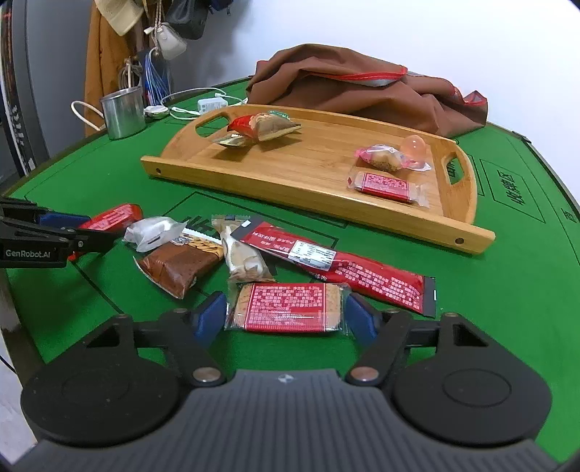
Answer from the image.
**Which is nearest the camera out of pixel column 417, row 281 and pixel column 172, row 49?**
Pixel column 417, row 281.

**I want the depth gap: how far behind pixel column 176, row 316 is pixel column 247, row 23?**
72.4 centimeters.

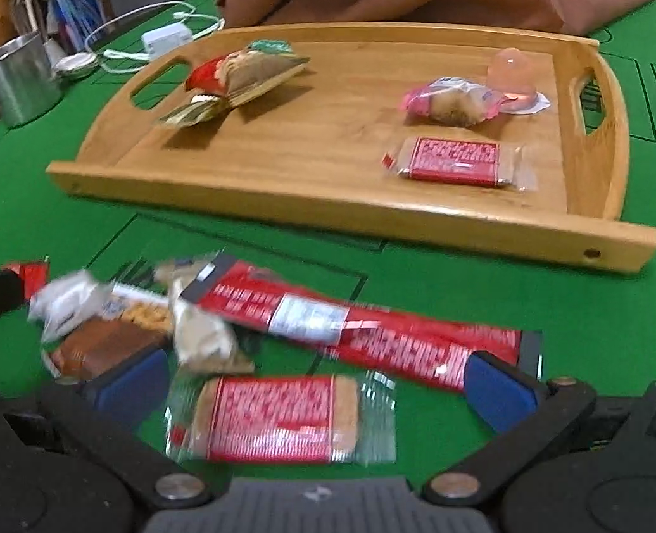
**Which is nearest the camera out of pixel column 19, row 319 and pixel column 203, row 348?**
Pixel column 203, row 348.

